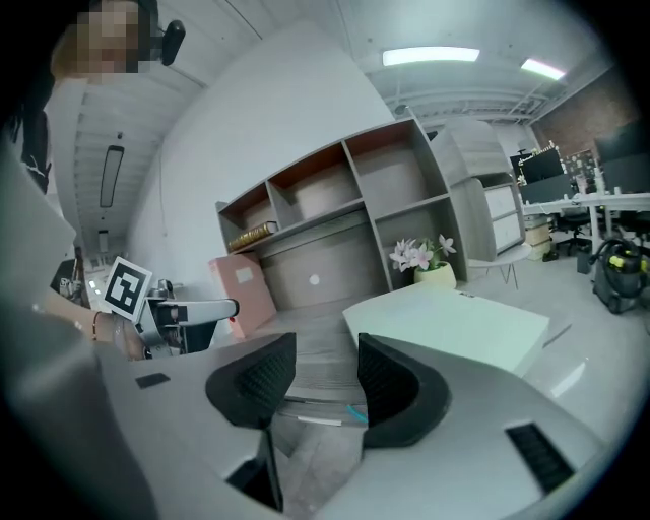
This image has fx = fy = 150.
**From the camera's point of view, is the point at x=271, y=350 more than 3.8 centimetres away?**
Yep.

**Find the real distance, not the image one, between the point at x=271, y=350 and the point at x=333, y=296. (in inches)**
About 23.2 inches.

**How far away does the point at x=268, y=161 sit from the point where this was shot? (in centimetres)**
About 65.1 centimetres.

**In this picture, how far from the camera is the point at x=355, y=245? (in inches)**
About 23.3 inches.

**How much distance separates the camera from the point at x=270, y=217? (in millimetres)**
About 684 millimetres.

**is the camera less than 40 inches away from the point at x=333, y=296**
Yep.

